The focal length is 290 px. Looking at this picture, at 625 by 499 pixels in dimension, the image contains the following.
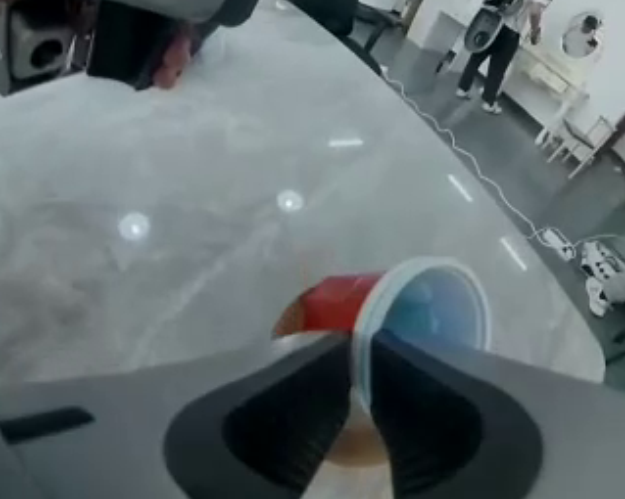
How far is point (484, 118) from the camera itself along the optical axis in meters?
2.374

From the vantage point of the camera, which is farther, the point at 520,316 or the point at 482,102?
the point at 482,102

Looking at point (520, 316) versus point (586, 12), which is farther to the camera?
point (586, 12)

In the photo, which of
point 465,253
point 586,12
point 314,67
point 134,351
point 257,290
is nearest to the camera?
point 134,351

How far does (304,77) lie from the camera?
1.457ft

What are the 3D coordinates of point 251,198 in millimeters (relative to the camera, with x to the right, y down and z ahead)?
(-60, -48, 286)

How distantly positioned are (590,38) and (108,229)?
393.7cm

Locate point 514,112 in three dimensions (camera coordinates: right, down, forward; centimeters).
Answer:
(241.6, -158.6, 274.5)

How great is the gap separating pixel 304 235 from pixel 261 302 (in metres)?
0.075

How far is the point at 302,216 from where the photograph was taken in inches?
11.41

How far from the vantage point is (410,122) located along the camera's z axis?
17.33 inches

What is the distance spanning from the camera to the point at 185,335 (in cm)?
21.1

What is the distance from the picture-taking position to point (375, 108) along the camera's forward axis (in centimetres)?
43.9

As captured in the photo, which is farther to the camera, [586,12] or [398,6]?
[398,6]

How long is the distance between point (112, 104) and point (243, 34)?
32.8 cm

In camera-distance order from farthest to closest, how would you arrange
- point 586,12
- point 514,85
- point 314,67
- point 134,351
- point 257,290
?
1. point 514,85
2. point 586,12
3. point 314,67
4. point 257,290
5. point 134,351

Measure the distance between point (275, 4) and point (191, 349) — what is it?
0.851 m

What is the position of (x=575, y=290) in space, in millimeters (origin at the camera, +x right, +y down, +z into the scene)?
(1550, 331, 1383)

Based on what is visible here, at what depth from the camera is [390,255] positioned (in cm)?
28.7

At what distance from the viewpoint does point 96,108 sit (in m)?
0.297

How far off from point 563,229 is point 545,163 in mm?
970

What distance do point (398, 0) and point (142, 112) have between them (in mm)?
4489

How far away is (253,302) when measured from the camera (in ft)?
0.772
